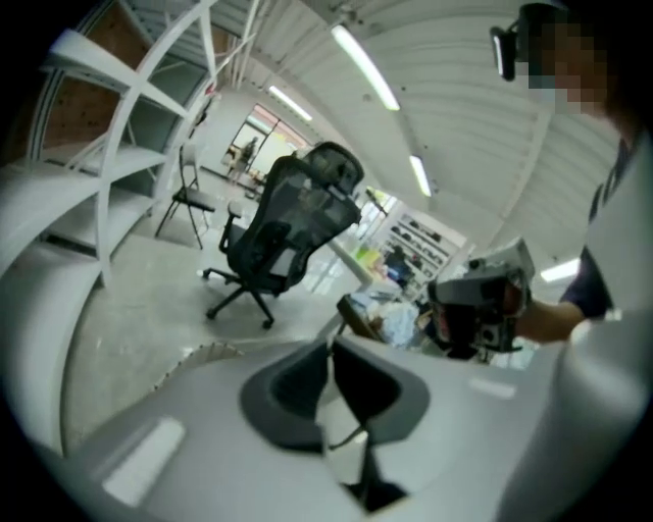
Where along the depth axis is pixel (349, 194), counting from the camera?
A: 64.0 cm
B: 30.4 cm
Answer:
A
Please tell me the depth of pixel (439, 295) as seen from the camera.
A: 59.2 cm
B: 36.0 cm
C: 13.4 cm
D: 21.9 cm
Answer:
C
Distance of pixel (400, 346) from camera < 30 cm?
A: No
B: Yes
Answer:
A
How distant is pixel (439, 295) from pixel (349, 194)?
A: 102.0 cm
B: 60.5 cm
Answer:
B
